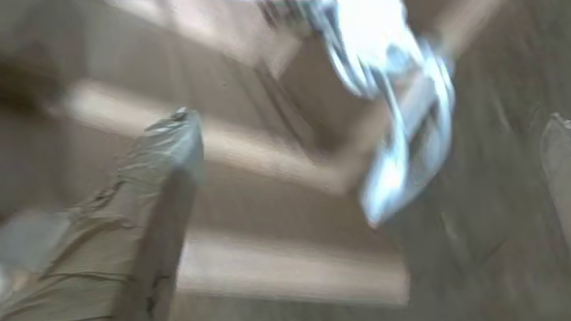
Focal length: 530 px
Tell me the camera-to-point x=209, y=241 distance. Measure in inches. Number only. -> 10.3
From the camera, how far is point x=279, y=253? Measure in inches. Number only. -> 11.5
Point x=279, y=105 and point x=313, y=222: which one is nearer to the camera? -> point x=313, y=222
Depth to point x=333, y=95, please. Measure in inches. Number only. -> 16.1
